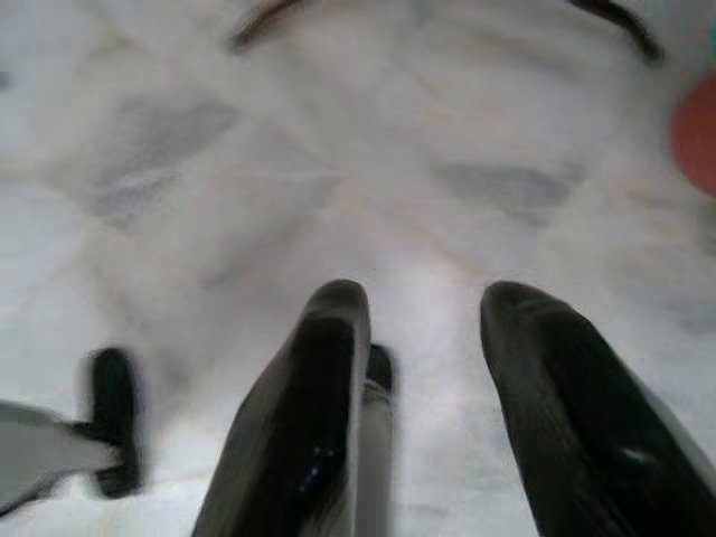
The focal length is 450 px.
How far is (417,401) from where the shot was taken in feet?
1.953

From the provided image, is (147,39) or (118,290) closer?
(118,290)

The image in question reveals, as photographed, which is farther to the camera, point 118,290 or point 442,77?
point 442,77

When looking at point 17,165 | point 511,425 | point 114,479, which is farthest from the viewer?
point 17,165

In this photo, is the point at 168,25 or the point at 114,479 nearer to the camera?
the point at 114,479

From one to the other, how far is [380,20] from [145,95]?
422 mm

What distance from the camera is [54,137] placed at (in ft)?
2.466

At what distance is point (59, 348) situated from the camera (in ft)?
2.063

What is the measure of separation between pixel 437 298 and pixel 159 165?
467 millimetres

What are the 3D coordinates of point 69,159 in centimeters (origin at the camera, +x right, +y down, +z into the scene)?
(-47.0, -17.1, 72.8)

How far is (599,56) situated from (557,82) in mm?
103

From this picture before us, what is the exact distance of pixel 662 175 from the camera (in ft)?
2.474

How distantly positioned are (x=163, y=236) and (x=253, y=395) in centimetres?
64.5

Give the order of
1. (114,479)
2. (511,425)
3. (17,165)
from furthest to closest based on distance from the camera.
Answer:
(17,165), (114,479), (511,425)

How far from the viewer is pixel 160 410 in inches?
23.94

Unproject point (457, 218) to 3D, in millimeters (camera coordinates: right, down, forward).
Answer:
(139, -65, 642)

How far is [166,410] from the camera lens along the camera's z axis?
608 mm

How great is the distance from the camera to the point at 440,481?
57.4cm

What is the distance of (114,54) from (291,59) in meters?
0.316

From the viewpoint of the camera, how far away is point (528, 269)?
62.5 centimetres

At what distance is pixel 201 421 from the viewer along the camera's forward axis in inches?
23.83

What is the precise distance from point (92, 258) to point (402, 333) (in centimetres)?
46.0

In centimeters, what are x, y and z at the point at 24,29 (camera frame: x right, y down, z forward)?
(-60.3, -42.3, 81.1)
